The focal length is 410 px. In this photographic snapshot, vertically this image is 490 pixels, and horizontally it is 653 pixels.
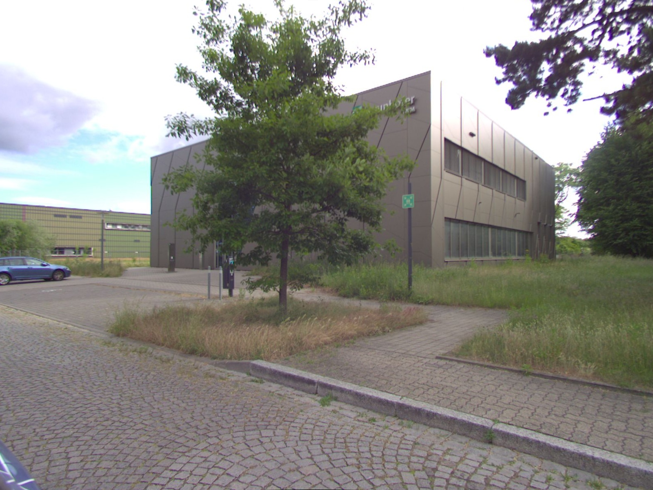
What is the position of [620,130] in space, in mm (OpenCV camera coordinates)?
(6570, -2489, 9257)

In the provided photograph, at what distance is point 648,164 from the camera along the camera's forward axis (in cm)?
4155

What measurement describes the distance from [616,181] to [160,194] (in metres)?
46.3

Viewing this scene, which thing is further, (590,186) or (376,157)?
(590,186)

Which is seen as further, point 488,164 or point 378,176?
point 488,164

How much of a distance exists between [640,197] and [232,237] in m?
49.6

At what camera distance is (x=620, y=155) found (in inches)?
1614

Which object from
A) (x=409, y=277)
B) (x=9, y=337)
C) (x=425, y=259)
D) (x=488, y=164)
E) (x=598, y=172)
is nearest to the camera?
(x=9, y=337)

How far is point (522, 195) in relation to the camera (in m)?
33.7

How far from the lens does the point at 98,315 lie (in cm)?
1086

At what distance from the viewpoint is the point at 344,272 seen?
17779mm

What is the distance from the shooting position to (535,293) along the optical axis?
12190 millimetres

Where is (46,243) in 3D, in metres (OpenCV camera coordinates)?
(-44.74, -0.16, 63.84)

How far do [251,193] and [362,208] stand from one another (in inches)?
122

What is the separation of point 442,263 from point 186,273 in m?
18.8

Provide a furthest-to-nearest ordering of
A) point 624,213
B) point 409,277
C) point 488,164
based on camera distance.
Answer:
point 624,213 > point 488,164 > point 409,277

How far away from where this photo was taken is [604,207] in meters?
40.8

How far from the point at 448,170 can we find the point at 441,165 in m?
1.08

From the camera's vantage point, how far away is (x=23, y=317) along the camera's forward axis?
34.8 ft

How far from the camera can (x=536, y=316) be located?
759 cm

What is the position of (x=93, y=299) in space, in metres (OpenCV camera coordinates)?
(-8.58, 1.94, 14.76)

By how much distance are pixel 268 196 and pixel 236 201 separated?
2431mm

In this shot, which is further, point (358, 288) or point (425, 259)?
point (425, 259)
